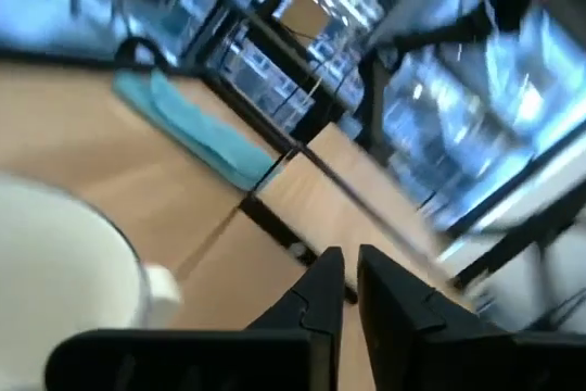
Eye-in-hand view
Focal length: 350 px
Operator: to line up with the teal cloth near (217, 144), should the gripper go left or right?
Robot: left
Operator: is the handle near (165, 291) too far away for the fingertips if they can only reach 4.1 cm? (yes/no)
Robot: yes
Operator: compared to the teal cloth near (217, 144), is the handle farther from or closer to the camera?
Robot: closer
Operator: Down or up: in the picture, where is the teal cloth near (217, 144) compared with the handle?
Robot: up
